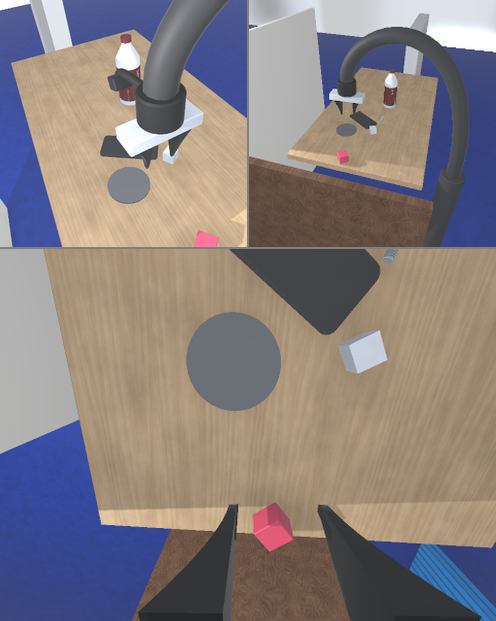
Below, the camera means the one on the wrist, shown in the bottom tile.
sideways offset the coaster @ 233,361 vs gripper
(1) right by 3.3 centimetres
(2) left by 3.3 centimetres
(2) left by 3.3 centimetres
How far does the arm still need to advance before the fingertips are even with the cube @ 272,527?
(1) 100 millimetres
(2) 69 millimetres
(1) 100 millimetres
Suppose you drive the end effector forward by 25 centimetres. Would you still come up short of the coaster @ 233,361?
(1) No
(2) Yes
(1) No
